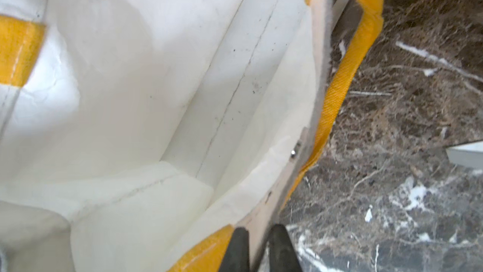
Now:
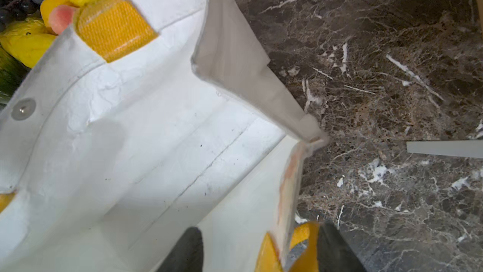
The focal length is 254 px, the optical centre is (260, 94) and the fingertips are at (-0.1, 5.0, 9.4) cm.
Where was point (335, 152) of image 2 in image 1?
[354, 178]
